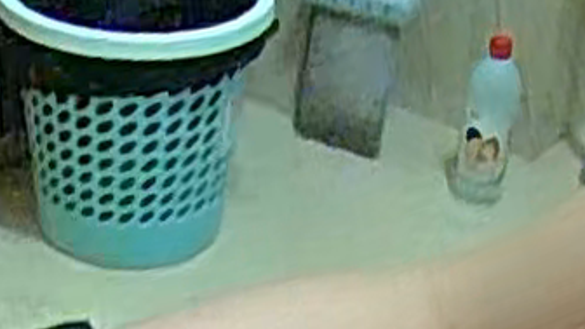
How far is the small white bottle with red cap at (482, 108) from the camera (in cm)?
145.1
